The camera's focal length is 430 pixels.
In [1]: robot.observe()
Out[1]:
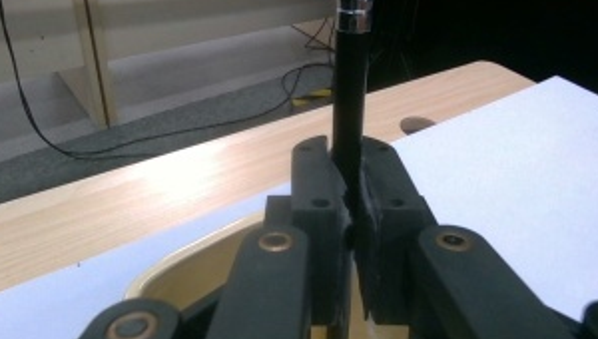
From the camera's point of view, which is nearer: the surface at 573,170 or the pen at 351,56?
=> Pretty sure it's the pen at 351,56.
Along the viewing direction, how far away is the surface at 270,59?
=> Maybe 187.3 cm.
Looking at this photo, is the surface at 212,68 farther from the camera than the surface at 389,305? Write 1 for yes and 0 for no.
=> 1
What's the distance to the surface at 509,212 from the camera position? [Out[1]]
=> Its depth is about 34.9 cm.
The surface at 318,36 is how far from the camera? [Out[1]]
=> The camera is 197.4 cm from the surface at 318,36.
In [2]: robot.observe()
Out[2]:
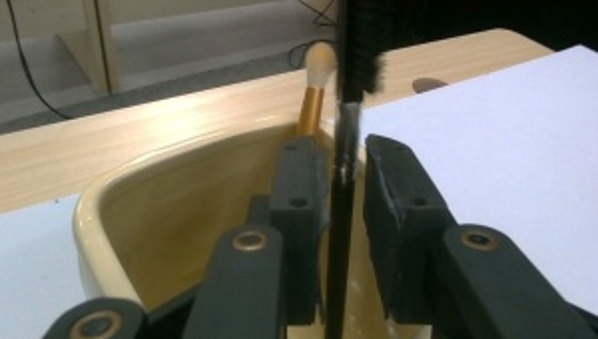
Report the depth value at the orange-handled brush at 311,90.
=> It's about 13.4 cm away.
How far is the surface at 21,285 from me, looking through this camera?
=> I'd say 20.1 cm.
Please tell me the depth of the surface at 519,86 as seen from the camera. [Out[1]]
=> Roughly 57.7 cm from the viewpoint.
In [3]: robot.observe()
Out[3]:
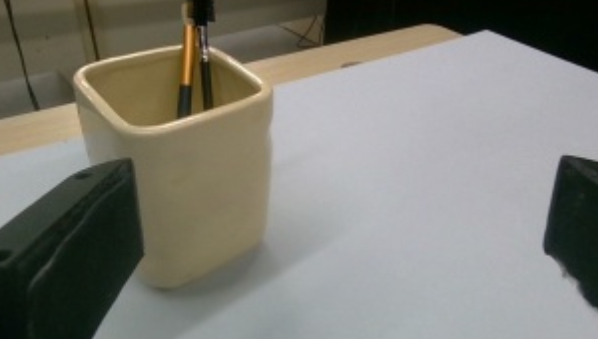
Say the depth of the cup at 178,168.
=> Estimated at 19.6 cm.
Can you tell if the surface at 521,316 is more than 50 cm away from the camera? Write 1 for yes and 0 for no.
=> 0
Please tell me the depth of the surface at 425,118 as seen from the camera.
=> Roughly 42.6 cm.
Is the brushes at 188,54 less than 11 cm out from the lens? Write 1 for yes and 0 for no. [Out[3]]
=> 0
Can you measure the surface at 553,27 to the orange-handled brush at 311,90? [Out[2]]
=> Roughly 116.3 cm.
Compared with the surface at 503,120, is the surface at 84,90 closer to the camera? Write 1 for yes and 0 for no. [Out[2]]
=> 0
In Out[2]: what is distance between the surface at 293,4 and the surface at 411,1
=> I get 59.8 cm.
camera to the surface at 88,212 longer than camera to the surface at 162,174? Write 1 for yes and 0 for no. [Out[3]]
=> 0
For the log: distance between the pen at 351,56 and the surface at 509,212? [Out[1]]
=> Close to 31.4 cm.
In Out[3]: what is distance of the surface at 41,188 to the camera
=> About 30.7 cm from the camera.
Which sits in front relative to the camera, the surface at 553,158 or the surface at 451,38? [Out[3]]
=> That would be the surface at 553,158.
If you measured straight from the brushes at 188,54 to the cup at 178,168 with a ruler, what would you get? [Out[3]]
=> 8.5 cm
